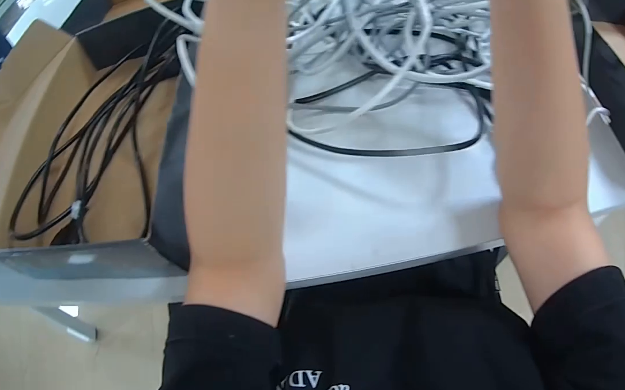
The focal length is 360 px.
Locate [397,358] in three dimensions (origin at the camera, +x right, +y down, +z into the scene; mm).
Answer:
(53, 110, 214)

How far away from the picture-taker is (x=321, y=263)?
0.287 meters

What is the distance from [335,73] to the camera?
39.1cm

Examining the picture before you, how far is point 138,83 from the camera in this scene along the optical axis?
35.5 cm

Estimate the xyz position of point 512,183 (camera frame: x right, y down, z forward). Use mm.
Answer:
(147, -8, 233)

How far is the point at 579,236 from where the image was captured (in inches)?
7.95

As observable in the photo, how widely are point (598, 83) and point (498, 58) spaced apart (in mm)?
270

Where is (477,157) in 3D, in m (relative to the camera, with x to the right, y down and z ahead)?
(0.156, -0.035, 0.310)

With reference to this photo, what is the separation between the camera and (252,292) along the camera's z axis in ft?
0.738

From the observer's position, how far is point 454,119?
0.338 metres

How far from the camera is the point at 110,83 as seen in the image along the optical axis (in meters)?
0.426

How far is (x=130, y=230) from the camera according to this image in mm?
328

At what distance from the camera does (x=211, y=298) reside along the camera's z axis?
0.723 feet
